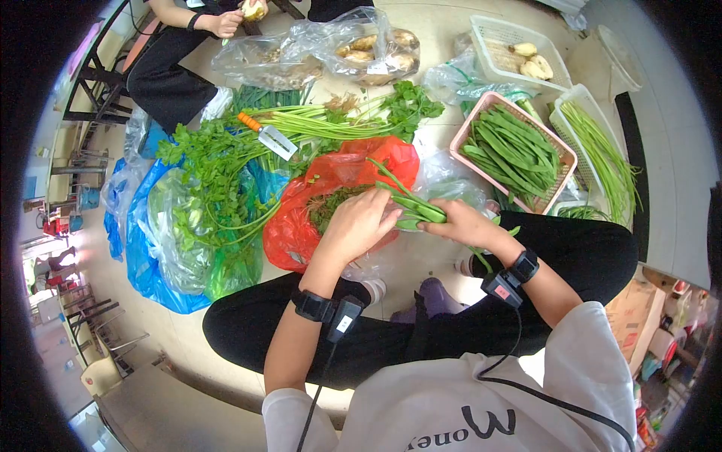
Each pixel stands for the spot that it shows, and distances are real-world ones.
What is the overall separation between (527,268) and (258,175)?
72.8 centimetres

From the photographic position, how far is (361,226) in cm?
30.8

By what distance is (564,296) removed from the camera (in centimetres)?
25.3

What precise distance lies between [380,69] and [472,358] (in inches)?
27.05

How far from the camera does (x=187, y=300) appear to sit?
0.594 meters

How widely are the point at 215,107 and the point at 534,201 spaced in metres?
1.129

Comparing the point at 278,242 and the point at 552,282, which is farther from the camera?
the point at 278,242

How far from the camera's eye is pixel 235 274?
0.554 meters

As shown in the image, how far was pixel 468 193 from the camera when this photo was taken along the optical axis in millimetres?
494

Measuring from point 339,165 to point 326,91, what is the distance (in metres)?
0.353

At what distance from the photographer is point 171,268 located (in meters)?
0.484

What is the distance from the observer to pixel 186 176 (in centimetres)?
43.8

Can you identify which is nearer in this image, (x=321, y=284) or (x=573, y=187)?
(x=321, y=284)

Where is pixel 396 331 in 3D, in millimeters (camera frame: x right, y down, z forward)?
(40, 167, 402)

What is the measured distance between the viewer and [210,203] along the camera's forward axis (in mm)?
522

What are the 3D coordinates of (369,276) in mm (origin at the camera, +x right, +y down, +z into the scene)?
(-10, 75, 480)

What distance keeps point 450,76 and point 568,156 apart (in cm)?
41.7

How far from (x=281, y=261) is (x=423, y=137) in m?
0.526

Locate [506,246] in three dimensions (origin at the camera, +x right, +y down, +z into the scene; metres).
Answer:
(0.188, 0.009, 0.291)

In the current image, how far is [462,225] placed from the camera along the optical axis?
0.320 meters

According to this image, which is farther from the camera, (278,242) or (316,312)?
(278,242)
